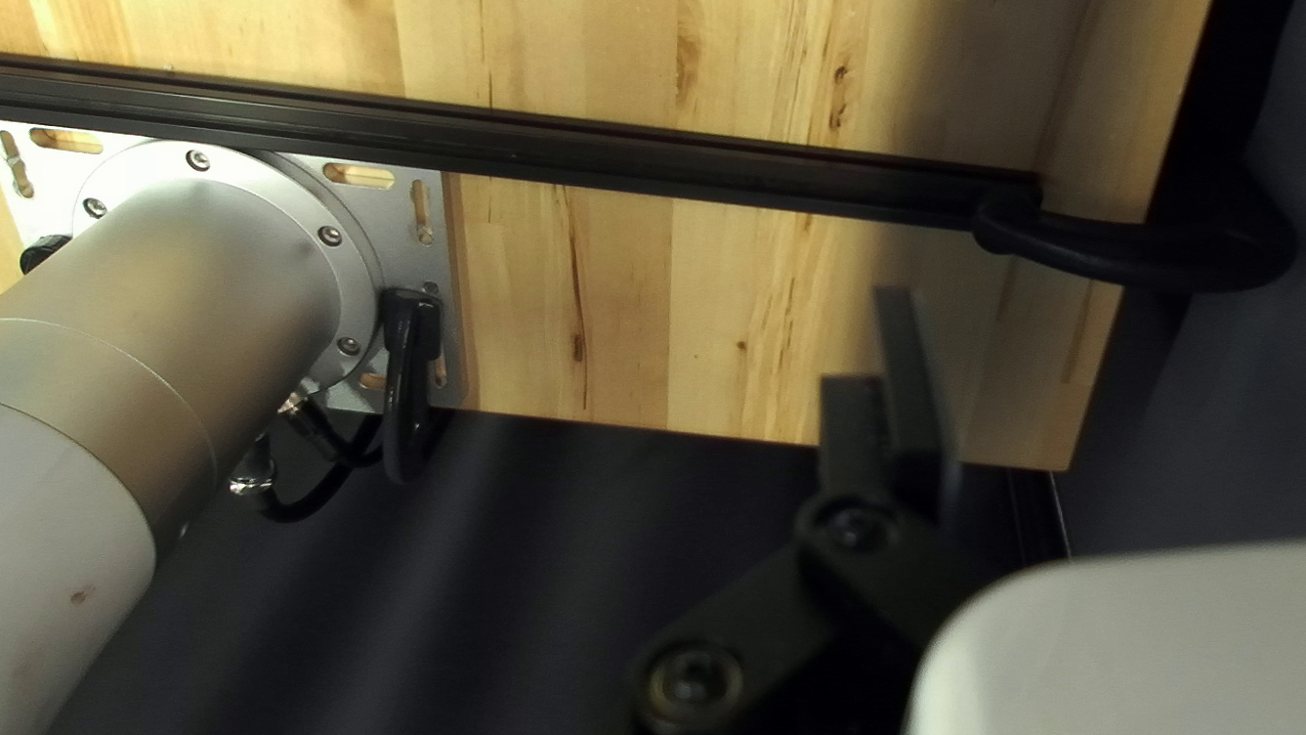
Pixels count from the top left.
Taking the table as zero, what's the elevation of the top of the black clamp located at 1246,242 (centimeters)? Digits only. 5.0
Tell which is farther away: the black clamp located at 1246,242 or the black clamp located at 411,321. black clamp located at 411,321
